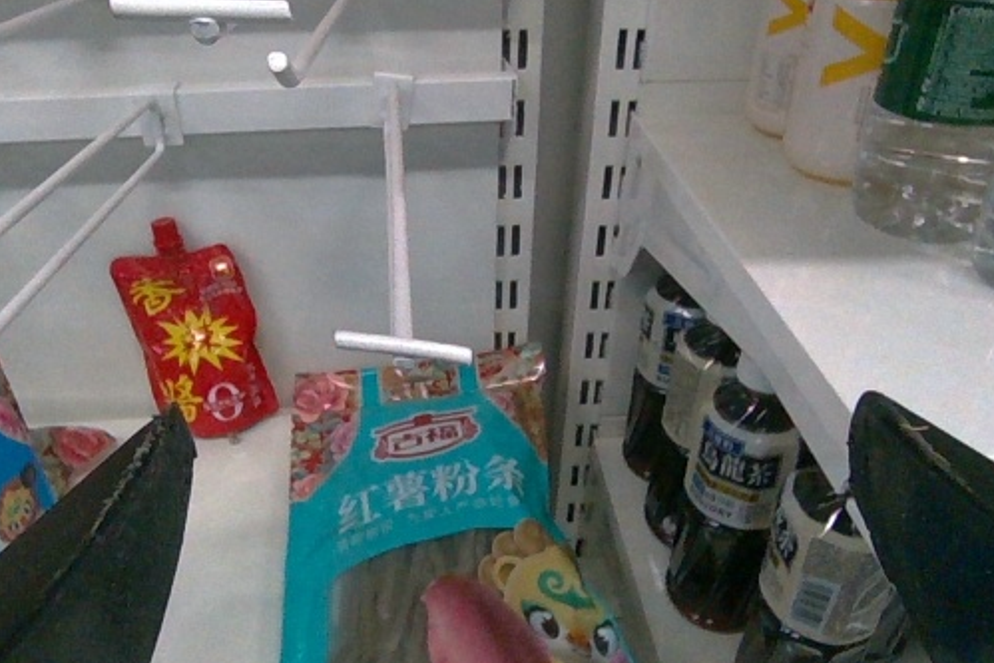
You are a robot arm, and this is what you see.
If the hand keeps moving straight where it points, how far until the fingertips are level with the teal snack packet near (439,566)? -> 0.234 metres
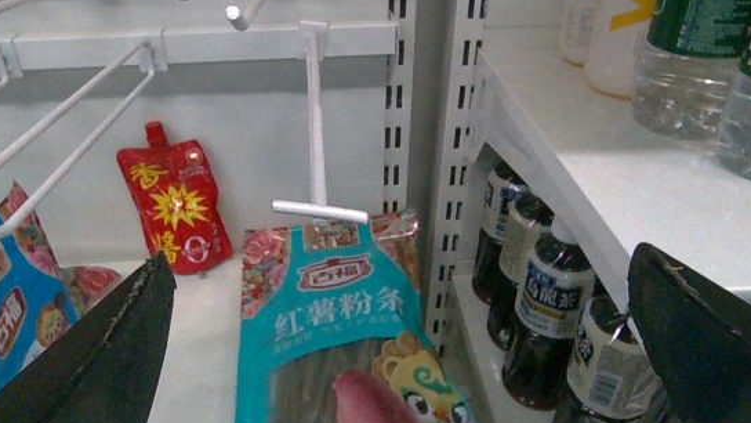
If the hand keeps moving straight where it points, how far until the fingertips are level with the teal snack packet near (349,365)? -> 0.230 metres
